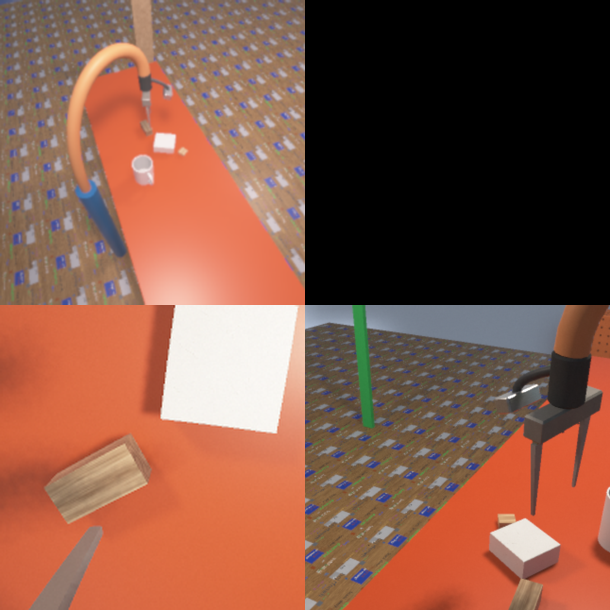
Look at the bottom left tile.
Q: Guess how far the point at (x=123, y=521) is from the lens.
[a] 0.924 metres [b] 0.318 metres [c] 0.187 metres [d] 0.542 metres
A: [b]
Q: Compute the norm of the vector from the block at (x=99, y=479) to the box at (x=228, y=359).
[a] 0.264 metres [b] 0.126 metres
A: [b]
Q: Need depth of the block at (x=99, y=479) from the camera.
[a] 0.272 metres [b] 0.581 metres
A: [a]
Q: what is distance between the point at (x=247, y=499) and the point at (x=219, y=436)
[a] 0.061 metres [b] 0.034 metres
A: [a]
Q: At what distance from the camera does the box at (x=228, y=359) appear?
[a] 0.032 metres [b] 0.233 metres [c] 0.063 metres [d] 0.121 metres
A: [b]
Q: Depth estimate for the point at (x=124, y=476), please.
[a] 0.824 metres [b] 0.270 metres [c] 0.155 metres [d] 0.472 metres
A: [b]
